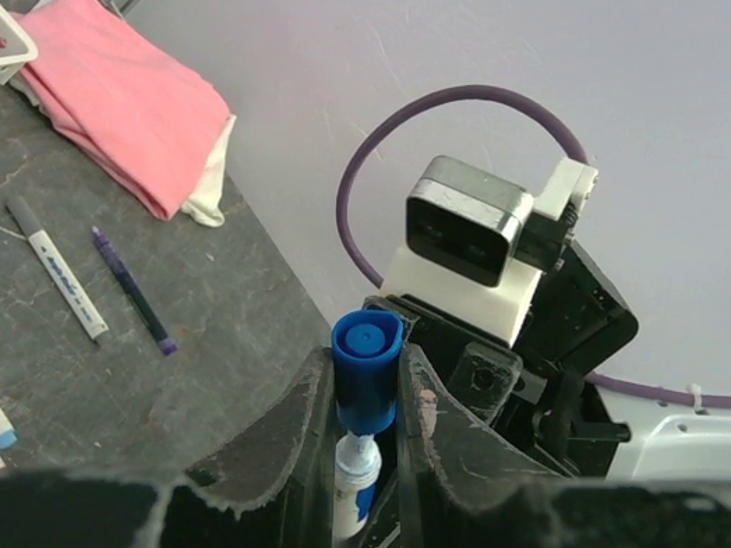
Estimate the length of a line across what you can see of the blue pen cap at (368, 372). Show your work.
Real size ~ 3.1 cm
Endpoints: (368, 308), (368, 434)
Size in pixels = 434 - 308 = 126 px
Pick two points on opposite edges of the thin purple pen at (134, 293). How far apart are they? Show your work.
Real size ~ 12.2 cm
Endpoints: (92, 226), (172, 354)
Size in pixels = sqrt((172 - 92)**2 + (354 - 226)**2) = 151 px
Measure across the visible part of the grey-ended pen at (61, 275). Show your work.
Real size ~ 11.7 cm
Endpoints: (11, 197), (100, 335)
Size in pixels = sqrt((100 - 11)**2 + (335 - 197)**2) = 164 px
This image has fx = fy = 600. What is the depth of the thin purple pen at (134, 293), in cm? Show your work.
Depth = focal length * real size / size in pixels = 600 * 12.2 / 151 = 48.5 cm
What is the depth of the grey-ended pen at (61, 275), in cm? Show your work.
Depth = focal length * real size / size in pixels = 600 * 11.7 / 164 = 42.8 cm
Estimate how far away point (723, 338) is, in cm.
66.3
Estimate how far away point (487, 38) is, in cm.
68.3
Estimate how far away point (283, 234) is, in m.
0.786
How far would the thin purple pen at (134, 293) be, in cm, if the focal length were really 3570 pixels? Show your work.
Depth = focal length * real size / size in pixels = 3570 * 12.2 / 151 = 288.4 cm
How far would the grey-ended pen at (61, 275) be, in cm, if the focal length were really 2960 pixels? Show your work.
Depth = focal length * real size / size in pixels = 2960 * 11.7 / 164 = 211.2 cm
